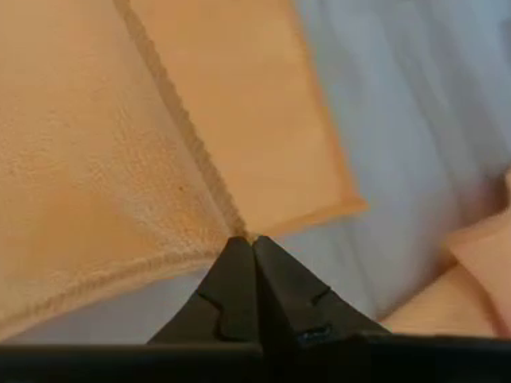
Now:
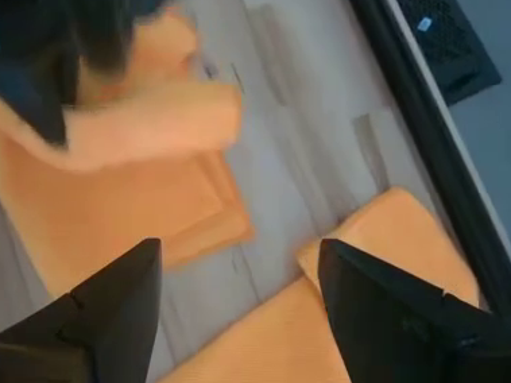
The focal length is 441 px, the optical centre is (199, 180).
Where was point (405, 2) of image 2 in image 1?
out of view
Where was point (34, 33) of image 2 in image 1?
moved
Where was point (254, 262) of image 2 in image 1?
[371, 250]
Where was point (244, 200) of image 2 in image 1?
[354, 148]
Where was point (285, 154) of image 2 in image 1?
[411, 74]
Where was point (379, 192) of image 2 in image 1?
out of view
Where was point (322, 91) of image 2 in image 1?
out of view
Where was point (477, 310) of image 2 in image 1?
on the gripper
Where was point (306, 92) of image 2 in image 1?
out of view
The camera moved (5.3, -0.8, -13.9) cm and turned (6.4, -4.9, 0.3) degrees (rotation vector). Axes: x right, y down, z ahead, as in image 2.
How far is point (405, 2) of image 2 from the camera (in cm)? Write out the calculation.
Same point in image 1: out of view, so can't triangulate
Estimated depth ≈ 73.4 cm
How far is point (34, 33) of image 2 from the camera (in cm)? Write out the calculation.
Same point in image 1: it moved, so can't triangulate
Estimated depth ≈ 16.7 cm
